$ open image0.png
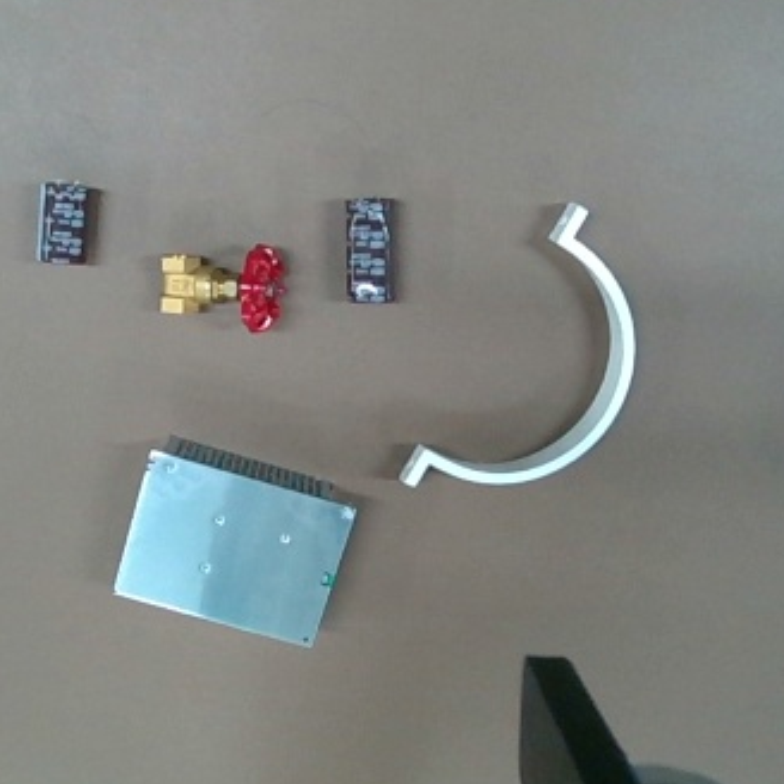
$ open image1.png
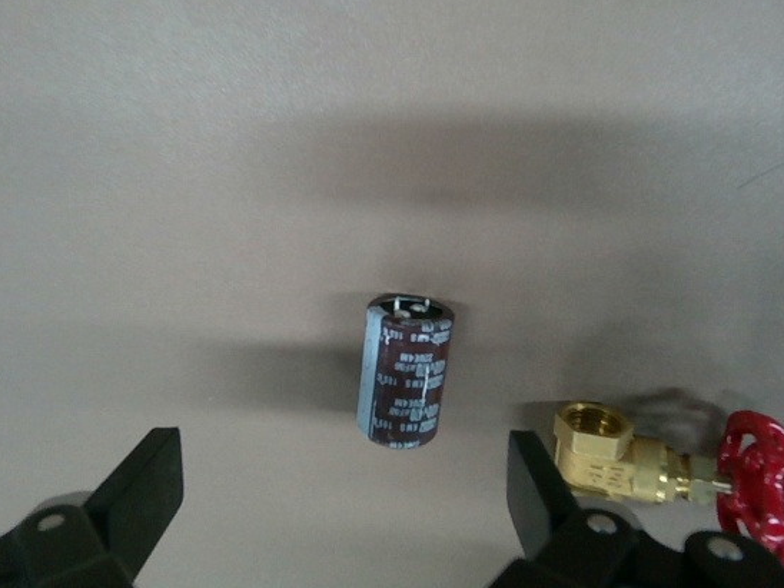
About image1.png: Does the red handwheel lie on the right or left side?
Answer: right
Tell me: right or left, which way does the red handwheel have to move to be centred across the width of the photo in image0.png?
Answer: right
